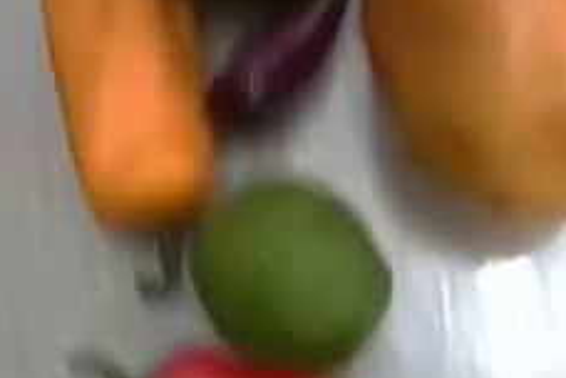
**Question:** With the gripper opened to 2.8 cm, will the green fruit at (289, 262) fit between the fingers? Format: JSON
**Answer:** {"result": false}

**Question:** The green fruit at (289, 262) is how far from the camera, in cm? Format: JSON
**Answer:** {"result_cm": 19.9}

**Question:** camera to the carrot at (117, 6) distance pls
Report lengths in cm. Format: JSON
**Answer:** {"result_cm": 22.4}

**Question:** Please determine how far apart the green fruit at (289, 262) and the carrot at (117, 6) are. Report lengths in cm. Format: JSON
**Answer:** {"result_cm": 8.9}

